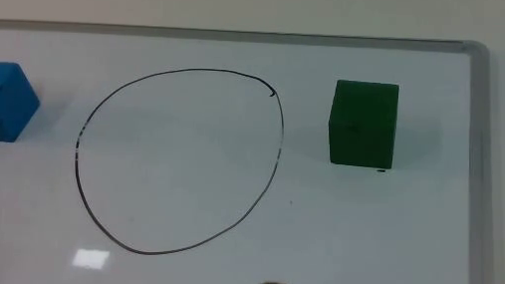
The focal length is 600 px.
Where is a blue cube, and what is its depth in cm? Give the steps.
Location: (19, 102)
Edges: (18, 66), (18, 135)
Size in pixels = 135 - 66 = 69 px
Actual size: about 6.1 cm
Distance from the camera = focal length * actual size / size in pixels = 600 * 6.1 / 69 = 53.0 cm
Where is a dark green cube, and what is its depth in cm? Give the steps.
Location: (362, 125)
Edges: (358, 166), (366, 82)
Size in pixels = sqrt((366 - 358)^2 + (166 - 82)^2) = 84 px
Actual size: about 6.6 cm
Distance from the camera = focal length * actual size / size in pixels = 600 * 6.6 / 84 = 47.1 cm
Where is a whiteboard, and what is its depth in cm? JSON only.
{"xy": [375, 251], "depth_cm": 43.6}
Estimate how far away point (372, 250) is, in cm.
43.6
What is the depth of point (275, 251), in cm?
44.2
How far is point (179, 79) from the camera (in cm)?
58.1
